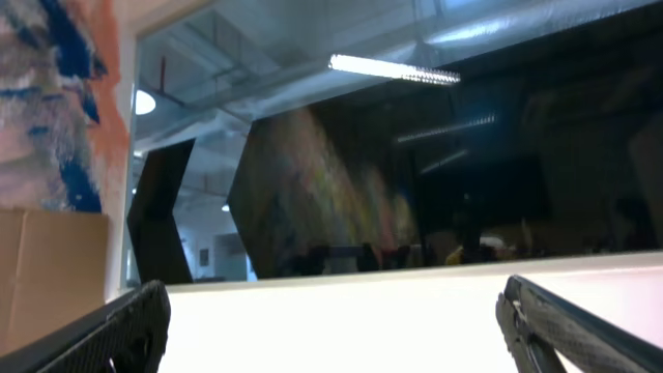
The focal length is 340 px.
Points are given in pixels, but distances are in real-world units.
direct distance the spot at 616,310–the spot at 197,178 = 97.9 centimeters
sensor-to-spot at 47,152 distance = 93.9 centimeters
the spot at 586,211 camera range = 56.2 centimeters
nearer item, the spot at 98,210 vs the spot at 457,68 = the spot at 457,68
the spot at 197,178 camera distance = 99.0 centimeters
